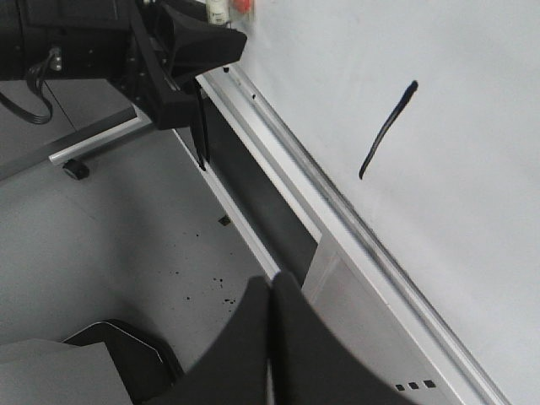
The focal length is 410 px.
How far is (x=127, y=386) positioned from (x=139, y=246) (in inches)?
15.54

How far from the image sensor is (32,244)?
1.16 meters

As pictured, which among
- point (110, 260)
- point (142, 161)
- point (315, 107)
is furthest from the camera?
point (142, 161)

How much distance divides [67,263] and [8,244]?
0.18 metres

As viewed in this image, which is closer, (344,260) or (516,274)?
(516,274)

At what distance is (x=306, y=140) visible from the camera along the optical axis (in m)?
0.31

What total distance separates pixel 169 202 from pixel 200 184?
108mm

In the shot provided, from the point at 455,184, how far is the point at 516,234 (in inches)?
1.29

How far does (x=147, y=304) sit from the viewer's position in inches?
42.91

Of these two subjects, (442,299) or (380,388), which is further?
(442,299)

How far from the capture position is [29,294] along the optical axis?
3.554 ft

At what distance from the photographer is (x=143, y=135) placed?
1.35m

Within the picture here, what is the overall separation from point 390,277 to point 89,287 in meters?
1.01

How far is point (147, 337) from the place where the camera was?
3.334ft

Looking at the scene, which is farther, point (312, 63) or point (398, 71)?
point (312, 63)

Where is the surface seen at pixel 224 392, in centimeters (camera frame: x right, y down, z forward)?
(-0.7, 3.0, 6.2)

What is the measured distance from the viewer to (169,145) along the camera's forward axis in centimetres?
134.2

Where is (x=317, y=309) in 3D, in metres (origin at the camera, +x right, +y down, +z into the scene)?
(0.055, 0.144, 0.516)

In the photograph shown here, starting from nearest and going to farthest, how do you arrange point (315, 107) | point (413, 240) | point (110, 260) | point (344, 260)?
1. point (413, 240)
2. point (315, 107)
3. point (344, 260)
4. point (110, 260)

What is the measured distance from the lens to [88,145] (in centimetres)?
126.3

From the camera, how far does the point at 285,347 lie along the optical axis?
3.08 inches

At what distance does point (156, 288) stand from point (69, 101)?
552 millimetres

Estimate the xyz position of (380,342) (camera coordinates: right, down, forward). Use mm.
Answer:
(100, 140, 389)
